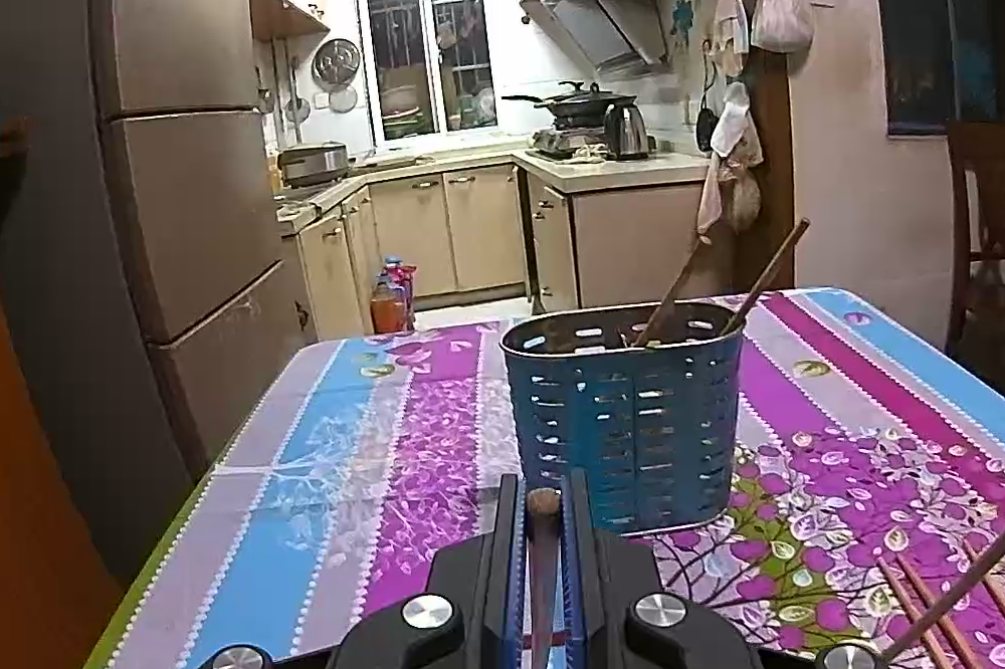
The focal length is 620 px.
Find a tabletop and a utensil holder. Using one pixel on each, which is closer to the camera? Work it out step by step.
Tabletop: at (893, 408), depth ≈ 50.7 cm
Utensil holder: at (627, 423), depth ≈ 37.2 cm
Depths: 37.2 < 50.7
Answer: utensil holder
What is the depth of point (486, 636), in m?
0.078
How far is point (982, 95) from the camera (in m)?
1.687
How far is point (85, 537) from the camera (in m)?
0.806
